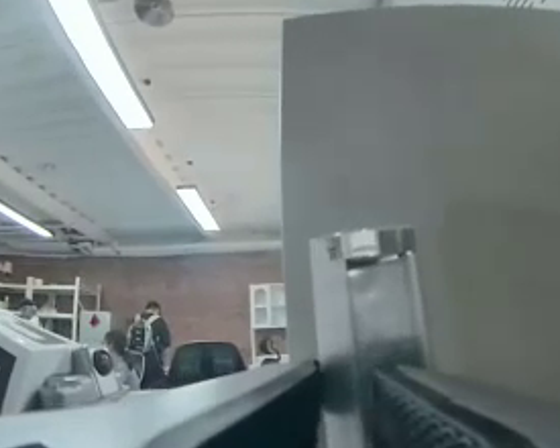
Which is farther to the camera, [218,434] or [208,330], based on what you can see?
[208,330]

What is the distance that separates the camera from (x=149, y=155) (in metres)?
2.79

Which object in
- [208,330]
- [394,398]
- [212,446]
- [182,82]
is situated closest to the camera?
[212,446]

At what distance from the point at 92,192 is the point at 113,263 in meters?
1.84

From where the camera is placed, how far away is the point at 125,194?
3.63m

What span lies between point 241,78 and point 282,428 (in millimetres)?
2366

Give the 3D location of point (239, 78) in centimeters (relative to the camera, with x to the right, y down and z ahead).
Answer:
(-32.6, -105.5, 214.8)

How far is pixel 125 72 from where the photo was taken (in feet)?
5.24

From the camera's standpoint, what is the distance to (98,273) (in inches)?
195.81

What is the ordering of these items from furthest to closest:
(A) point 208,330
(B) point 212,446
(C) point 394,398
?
(A) point 208,330 → (C) point 394,398 → (B) point 212,446

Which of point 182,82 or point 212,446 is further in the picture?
point 182,82

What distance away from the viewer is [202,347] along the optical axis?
4.268 feet

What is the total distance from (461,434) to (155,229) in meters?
4.94

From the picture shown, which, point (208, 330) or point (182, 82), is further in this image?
point (208, 330)

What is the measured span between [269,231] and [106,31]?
11.611 ft

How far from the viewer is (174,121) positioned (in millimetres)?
2578

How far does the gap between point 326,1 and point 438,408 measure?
2.03m

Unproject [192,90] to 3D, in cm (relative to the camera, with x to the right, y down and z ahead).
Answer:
(-69.3, -100.0, 225.3)

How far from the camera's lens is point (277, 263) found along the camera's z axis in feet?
15.60

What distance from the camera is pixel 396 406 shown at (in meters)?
0.09

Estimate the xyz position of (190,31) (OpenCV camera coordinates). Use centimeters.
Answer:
(-60.7, -119.0, 176.1)

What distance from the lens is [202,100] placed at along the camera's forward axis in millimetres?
2359
